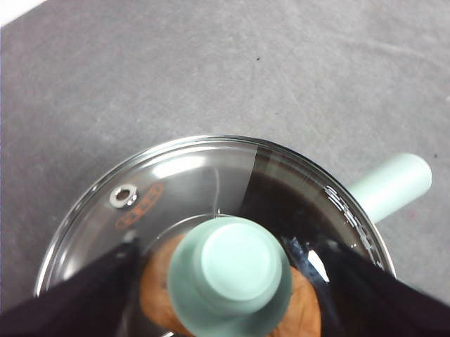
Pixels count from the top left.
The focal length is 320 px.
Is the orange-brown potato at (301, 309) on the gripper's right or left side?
Going by the photo, right.

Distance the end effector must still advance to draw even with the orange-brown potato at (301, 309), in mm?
Close to 11 millimetres.

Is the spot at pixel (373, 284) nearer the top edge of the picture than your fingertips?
No.

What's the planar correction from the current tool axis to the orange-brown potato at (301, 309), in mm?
It's 32 millimetres to the right and 42 millimetres down.

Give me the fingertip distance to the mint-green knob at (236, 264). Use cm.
1.9 centimetres.

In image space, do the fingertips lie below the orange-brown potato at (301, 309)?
No.

